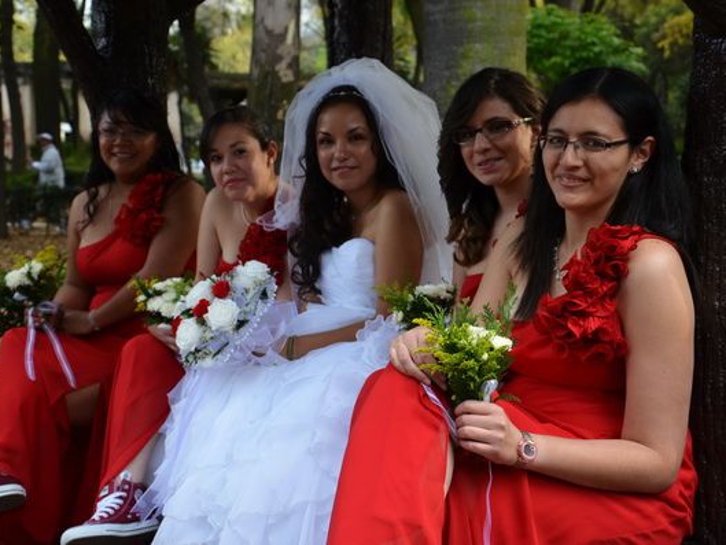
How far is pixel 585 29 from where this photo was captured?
16.2 metres

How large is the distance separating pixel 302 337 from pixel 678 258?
1.75 meters

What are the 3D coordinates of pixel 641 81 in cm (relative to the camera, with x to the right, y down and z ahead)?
(88, -60, 297)

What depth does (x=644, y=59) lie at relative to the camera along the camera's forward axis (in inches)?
1368

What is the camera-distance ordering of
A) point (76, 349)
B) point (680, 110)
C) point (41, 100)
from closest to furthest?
point (76, 349)
point (41, 100)
point (680, 110)

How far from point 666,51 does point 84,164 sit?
1862 cm

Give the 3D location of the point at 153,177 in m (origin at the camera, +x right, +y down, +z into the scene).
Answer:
(-1.08, -0.49, 4.83)

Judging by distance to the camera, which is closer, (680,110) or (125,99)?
(125,99)

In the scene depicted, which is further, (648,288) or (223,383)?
(223,383)

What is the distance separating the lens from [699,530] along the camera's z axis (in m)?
3.20

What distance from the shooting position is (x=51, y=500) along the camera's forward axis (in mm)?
4289

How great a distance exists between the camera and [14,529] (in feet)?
14.0

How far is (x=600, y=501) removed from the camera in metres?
2.65

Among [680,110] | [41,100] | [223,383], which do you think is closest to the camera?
[223,383]

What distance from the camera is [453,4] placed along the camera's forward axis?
5.98 metres

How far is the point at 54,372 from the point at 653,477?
2.86 metres

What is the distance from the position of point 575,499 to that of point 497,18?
399cm

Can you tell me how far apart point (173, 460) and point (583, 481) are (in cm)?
170

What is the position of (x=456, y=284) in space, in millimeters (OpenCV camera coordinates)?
(389, 52, 3929)

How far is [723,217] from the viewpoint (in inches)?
122

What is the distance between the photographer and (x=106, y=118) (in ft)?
15.8

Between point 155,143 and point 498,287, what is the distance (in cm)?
238
